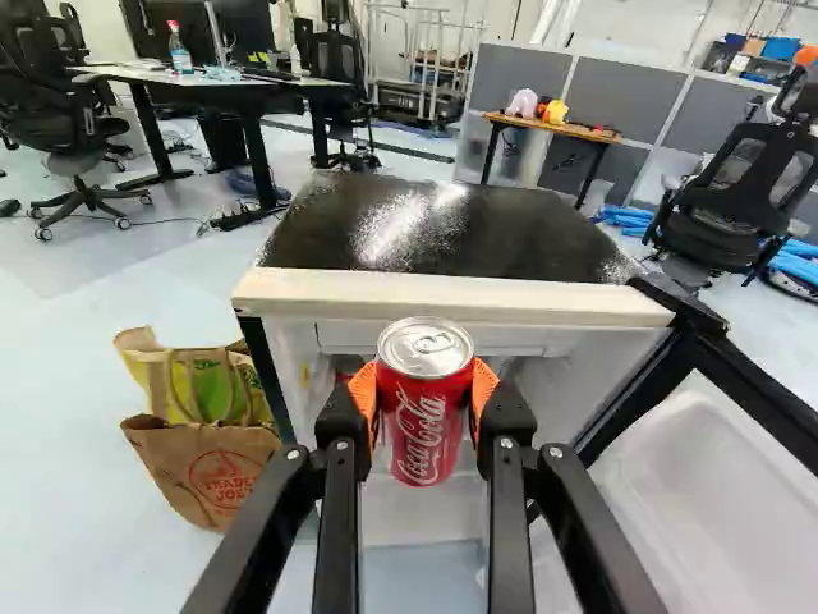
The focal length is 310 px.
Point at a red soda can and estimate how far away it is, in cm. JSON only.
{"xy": [424, 352], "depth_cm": 17.0}
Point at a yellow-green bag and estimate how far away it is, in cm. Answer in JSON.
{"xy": [200, 384], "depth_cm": 91.0}
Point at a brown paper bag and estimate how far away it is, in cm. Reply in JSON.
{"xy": [206, 467], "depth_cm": 69.5}
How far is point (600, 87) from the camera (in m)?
2.424
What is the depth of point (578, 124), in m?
2.564
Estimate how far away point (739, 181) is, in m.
1.297
